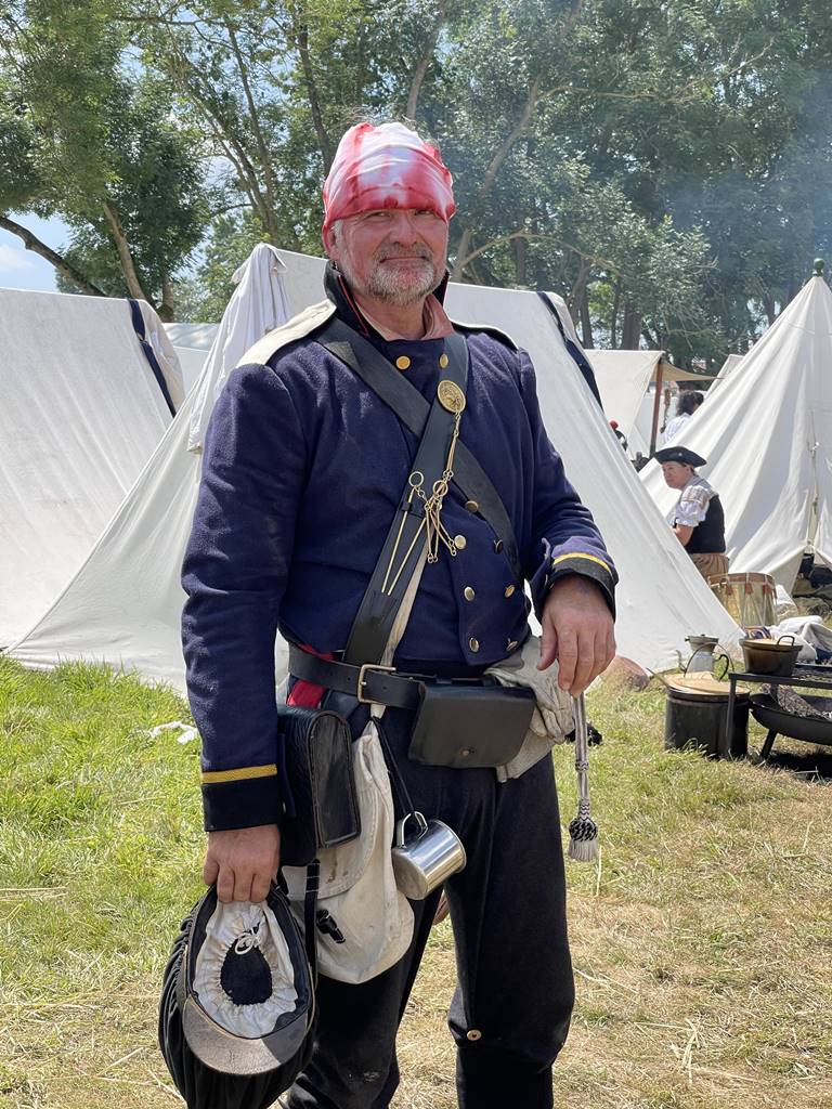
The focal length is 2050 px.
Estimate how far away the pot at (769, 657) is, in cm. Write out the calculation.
Opposite edges: (742, 653), (797, 655)
Physical span ≈ 22.7 cm
Apparent span = √((797 - 742)² + (655 - 653)²) = 55 px
Distance = focal length · physical span / apparent span = 2050 · 22.7 / 55 = 846.1 cm
